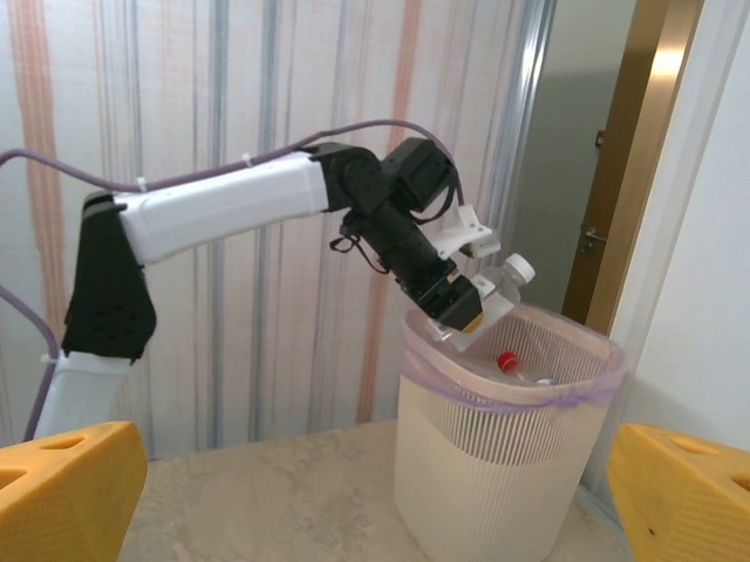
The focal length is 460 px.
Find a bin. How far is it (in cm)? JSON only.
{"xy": [493, 453], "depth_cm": 51.1}
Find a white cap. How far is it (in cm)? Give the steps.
Position in the image: (517, 262)
Endpoints: (510, 256), (532, 278)
Apparent size = √((532 - 510)² + (278 - 256)²) = 31 px
Actual size ≈ 4.0 cm
Distance = focal length · actual size / apparent size = 460 · 4.0 / 31 = 59.4 cm
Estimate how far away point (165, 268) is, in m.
0.721
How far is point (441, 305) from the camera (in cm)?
52.8
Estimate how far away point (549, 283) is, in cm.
242.7
